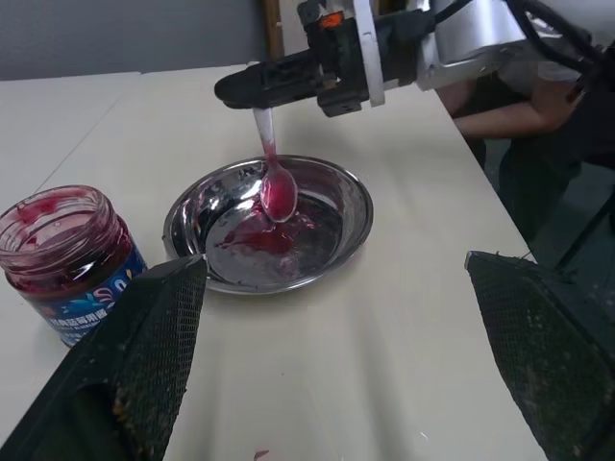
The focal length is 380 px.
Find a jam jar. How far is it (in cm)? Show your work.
Position in the image: (69, 254)
Opposite edges: (22, 295), (114, 209)
Size in the image = sqrt((114 - 22)**2 + (295 - 209)**2) = 126 px
Actual size ~ 5.5 cm
Depth = focal length * actual size / size in the image = 380 * 5.5 / 126 = 16.6 cm
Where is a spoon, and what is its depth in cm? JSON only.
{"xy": [279, 187], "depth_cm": 26.5}
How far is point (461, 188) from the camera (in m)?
0.294
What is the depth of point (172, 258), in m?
0.235
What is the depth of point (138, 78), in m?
0.536
